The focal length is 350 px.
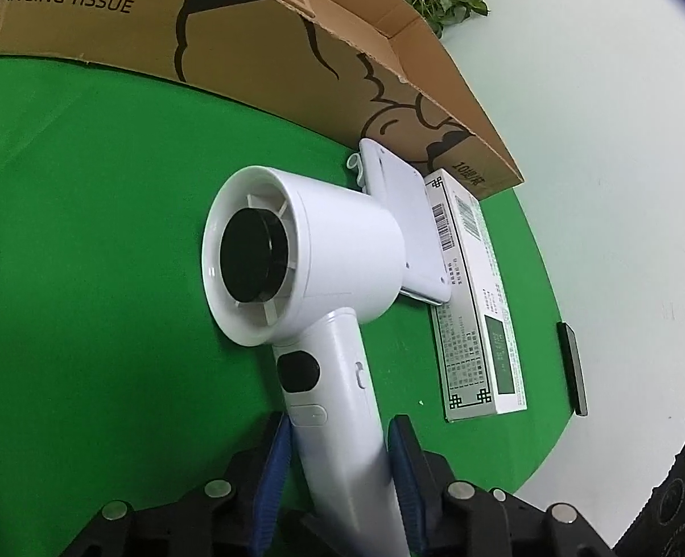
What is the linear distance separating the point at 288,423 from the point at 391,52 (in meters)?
0.530

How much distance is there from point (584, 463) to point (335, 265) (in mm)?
784

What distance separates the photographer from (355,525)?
0.096 m

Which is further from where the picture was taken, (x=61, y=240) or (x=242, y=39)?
(x=242, y=39)

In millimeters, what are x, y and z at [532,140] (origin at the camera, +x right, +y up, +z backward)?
(456, 352, -713)

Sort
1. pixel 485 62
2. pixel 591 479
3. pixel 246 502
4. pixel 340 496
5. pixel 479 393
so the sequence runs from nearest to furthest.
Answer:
1. pixel 246 502
2. pixel 340 496
3. pixel 479 393
4. pixel 591 479
5. pixel 485 62

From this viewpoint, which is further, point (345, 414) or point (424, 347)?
point (424, 347)

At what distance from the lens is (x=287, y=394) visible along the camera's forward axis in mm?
114

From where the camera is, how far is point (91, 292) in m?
0.096

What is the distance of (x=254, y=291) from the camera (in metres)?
0.109

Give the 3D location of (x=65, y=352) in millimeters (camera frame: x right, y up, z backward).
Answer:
(-88, -20, -83)

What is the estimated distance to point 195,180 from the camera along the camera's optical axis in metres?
0.141

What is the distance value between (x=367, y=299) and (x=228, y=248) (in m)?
0.053

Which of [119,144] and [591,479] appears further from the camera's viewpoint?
[591,479]

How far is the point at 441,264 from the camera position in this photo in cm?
22.6

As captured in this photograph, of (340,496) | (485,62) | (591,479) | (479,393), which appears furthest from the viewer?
(485,62)

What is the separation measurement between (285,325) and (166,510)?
6.5 centimetres

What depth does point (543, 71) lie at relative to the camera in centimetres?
68.3

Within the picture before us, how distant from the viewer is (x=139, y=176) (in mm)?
123

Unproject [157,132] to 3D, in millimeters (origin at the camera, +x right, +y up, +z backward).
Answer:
(-84, 71, -136)

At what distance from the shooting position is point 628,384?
509 mm

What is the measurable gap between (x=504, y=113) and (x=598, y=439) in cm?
80.7

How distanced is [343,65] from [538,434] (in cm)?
38.4
